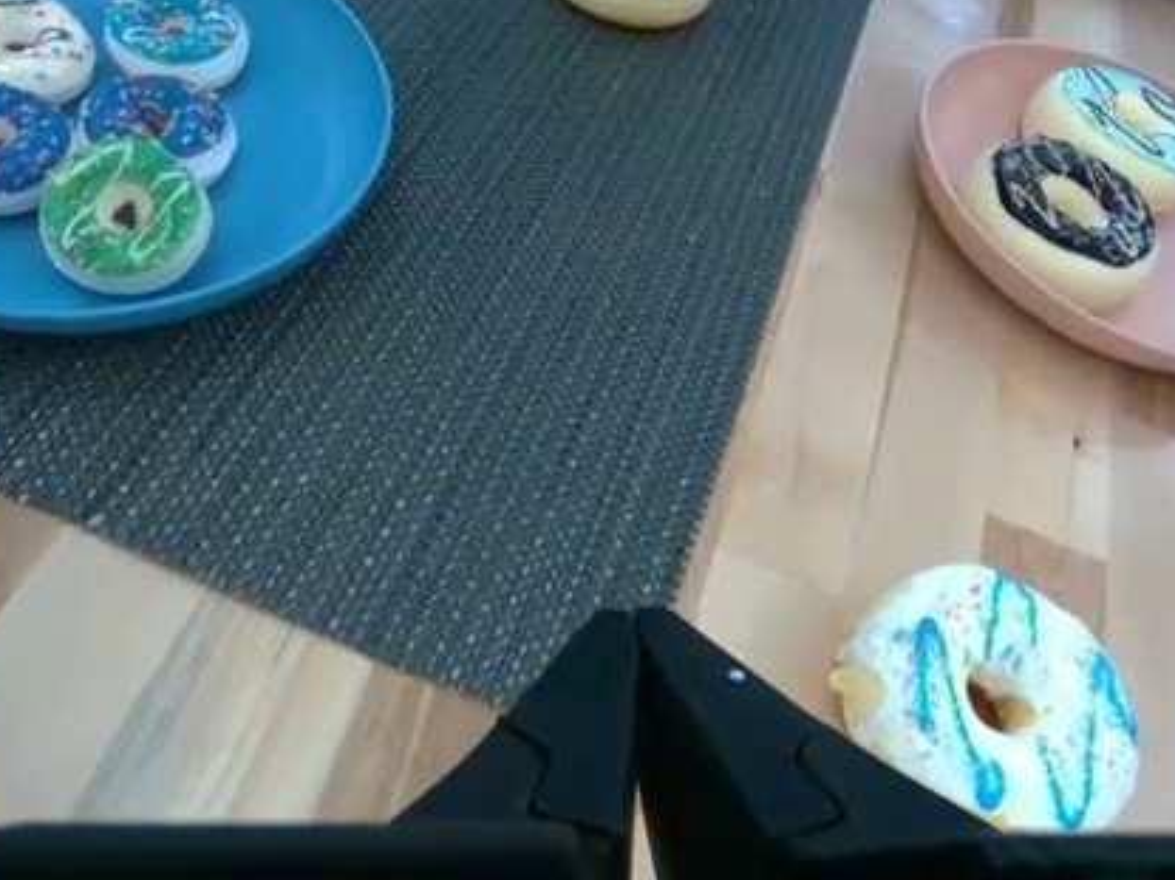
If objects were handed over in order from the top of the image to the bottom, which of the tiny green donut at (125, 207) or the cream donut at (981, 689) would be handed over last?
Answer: the cream donut
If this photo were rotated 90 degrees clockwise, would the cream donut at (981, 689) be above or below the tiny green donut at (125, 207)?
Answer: below
